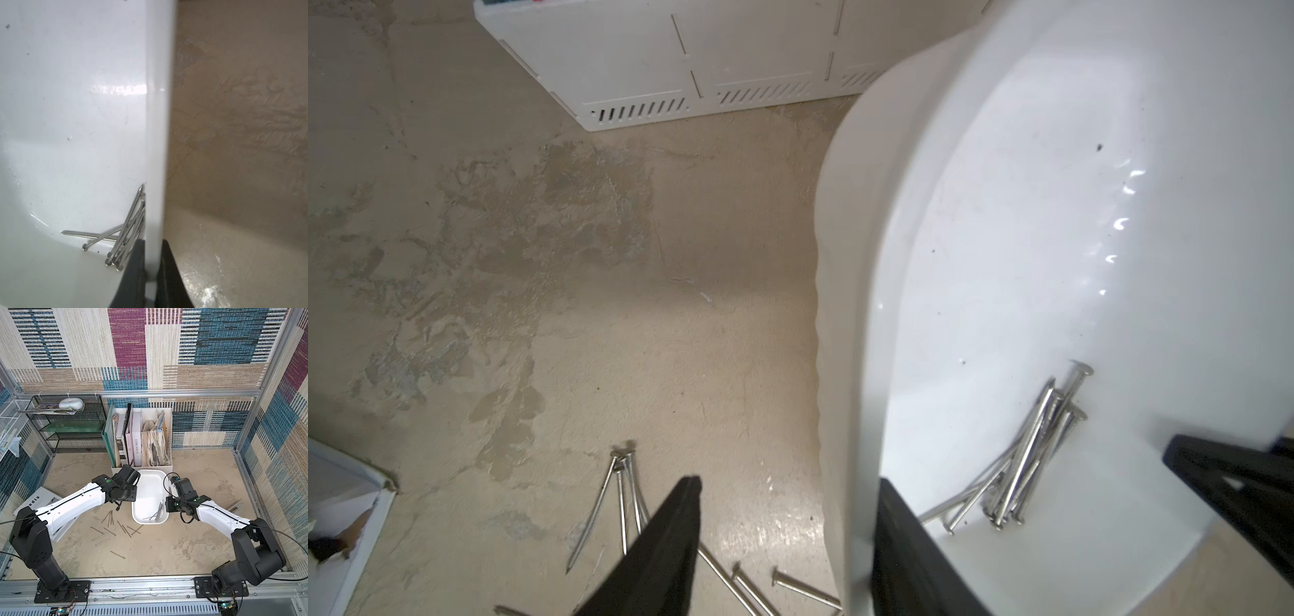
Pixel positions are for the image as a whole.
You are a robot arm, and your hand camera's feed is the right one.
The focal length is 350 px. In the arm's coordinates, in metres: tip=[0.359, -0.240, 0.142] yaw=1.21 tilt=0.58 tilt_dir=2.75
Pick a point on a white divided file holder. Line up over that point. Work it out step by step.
White divided file holder: at (628, 65)
Going straight down, the gripper lands at: (787, 408)
Offset right in the picture ~ -0.085 m
Offset up in the picture ~ 0.180 m
Picture right, in the arm's axes = (cos(yaw), sin(yaw)) = (cos(1.21), sin(1.21)) = (0.353, 0.936)
Picture up, in the arm's axes = (-sin(yaw), cos(yaw)) = (-0.936, 0.353)
Move = offset right * picture right + offset up * picture up = -0.085 * (0.353, 0.936) + 0.180 * (-0.936, 0.353) = (-0.198, -0.016) m
Goal = tip + move = (0.359, -0.240) + (-0.198, -0.016) = (0.161, -0.256) m
Distance to move = sqrt((-0.198)**2 + (-0.016)**2) = 0.199 m
Lined up before the move (within 0.02 m)? 0.199 >= 0.02, so no
